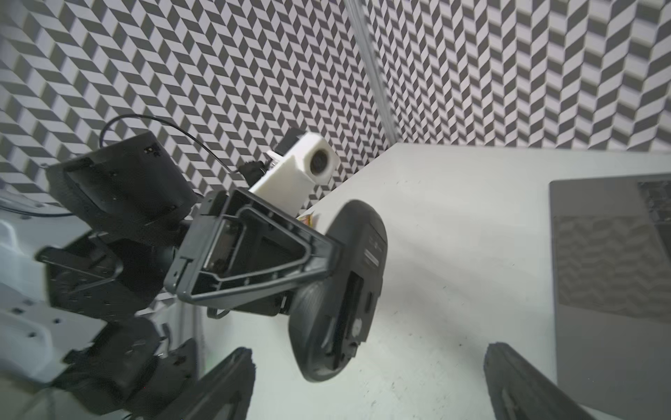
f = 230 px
Operator: What side-to-side motion aligns the claw with the grey laptop @ <610, 272>? Give it in cm.
Robot: 26.0 cm to the right
Operator: Is the gripper going to be short of the grey laptop @ <610, 272> even after moving 6.6 cm in the direction it points? True or false?
Robot: True
